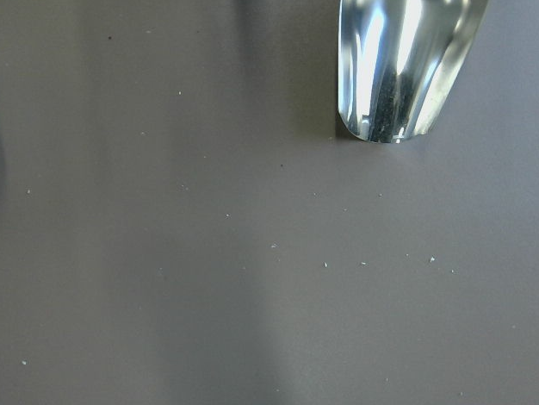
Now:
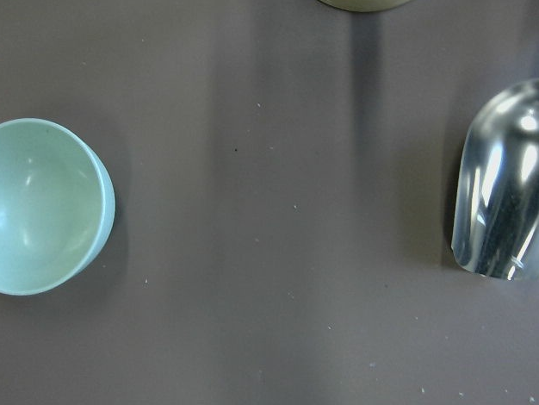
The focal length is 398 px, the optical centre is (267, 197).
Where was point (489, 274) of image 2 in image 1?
[383, 139]
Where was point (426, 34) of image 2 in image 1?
out of view
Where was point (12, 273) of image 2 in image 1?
out of view
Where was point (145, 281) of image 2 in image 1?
[28, 191]
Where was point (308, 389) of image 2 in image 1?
[213, 279]
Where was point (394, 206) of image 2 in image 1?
[284, 82]
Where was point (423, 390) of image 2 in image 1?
[326, 265]
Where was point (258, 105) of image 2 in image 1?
out of view
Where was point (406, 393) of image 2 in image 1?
[310, 270]
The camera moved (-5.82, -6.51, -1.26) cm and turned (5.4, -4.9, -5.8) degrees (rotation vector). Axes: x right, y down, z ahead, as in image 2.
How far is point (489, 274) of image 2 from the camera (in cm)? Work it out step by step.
In image 1: (383, 139)
Lens distortion: small
With the camera's turn undone = (383, 139) rotated by (-5.4, 4.9, 5.8) degrees = (423, 190)
Parallax in y = 190 − 274 = -84 px
Pixels from centre = 190 − 197 = -7 px
Depth = (focal length × move down − pixels from centre × move ahead) ÷ parallax = (398 × (-6.51) − (-7) × (-1.26)) ÷ (-84) = (-2590.98 − 8.82) ÷ (-84) = -2599.8 ÷ (-84) = 31.0 cm
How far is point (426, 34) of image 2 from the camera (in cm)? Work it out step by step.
In image 1: out of view, so can't triangulate
Depth by eye ≈ 33.9 cm
